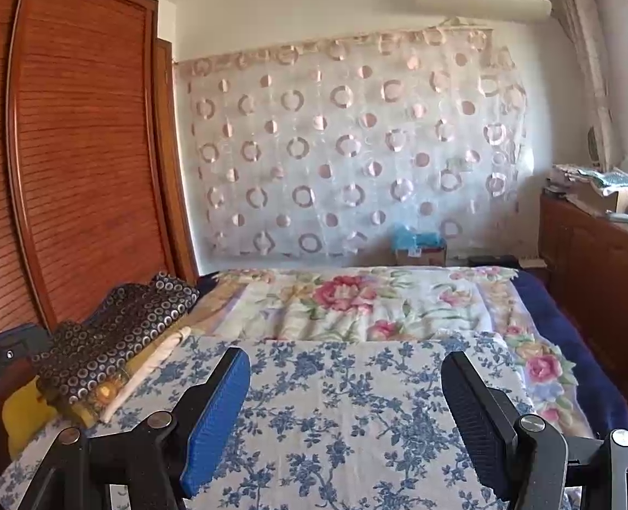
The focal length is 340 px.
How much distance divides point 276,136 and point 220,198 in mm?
602

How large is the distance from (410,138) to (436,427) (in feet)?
6.410

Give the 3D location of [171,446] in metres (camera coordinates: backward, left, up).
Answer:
(-0.072, 0.038, -0.049)

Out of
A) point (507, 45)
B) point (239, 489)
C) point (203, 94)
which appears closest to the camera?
point (239, 489)

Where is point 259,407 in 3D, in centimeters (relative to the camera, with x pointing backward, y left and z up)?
(-41.4, 7.6, -20.2)

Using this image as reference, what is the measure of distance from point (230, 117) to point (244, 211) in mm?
681

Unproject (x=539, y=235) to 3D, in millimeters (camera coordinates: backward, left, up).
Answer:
(-1950, -1544, 147)

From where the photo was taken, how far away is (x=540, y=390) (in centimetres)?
65.7

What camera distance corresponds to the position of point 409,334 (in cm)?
102.7

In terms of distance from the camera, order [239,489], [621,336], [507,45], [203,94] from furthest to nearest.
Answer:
[203,94] > [507,45] > [621,336] > [239,489]

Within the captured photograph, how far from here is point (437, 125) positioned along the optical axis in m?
1.916

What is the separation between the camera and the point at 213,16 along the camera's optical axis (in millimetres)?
1979

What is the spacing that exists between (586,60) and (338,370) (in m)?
2.245

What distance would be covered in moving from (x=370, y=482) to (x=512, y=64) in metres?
2.364

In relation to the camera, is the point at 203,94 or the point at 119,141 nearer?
the point at 119,141

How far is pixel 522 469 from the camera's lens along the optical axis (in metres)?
0.058

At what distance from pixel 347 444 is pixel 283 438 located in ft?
0.253

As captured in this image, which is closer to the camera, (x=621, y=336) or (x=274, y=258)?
(x=621, y=336)

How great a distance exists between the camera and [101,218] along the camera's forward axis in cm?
103.9

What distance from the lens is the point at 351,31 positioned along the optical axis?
185.1cm

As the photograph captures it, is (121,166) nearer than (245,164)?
Yes

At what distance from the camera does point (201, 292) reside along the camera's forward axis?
1418 millimetres

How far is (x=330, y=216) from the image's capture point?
7.381 feet
